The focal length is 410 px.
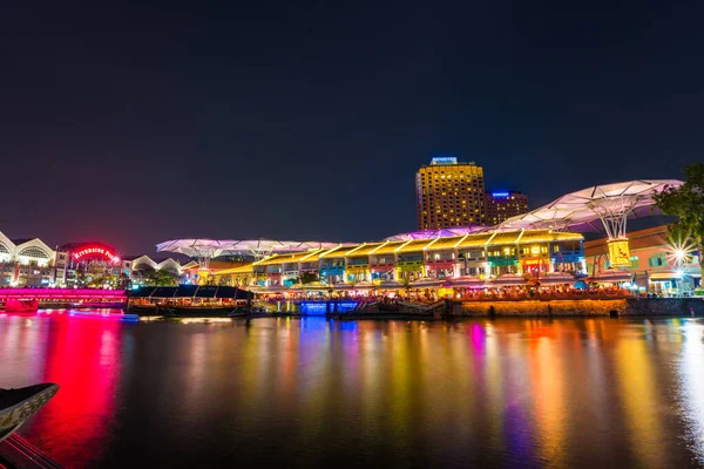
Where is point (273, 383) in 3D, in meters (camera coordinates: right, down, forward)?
(-2.76, 5.29, 14.61)

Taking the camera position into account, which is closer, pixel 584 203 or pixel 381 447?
pixel 381 447

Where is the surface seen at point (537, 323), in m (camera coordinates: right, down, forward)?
(19.36, 9.22, 43.03)

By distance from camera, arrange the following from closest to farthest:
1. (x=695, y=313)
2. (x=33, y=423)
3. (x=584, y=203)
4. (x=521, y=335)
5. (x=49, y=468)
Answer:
(x=49, y=468), (x=33, y=423), (x=521, y=335), (x=695, y=313), (x=584, y=203)

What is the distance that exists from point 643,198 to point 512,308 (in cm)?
2697

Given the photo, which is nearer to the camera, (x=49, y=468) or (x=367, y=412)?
(x=49, y=468)

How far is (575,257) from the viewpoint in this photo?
203ft

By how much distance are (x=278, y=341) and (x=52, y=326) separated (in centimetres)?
2974

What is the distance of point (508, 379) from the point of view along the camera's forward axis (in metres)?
14.5

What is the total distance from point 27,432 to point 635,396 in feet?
51.1

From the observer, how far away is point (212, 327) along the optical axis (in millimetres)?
45375

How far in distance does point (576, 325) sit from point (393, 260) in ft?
138

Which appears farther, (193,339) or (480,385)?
(193,339)

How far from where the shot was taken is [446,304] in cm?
5553

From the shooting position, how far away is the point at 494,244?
67.4 m

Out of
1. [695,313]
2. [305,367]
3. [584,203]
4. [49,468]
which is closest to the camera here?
[49,468]

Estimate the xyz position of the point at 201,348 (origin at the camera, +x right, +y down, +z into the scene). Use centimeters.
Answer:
(-925, 702, 2538)

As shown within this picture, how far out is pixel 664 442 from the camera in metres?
8.20

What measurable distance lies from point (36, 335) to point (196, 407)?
101 feet

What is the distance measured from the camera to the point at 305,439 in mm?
8812

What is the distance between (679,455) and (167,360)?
20.1 m

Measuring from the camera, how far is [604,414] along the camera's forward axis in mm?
10094

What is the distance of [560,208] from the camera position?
66.1m
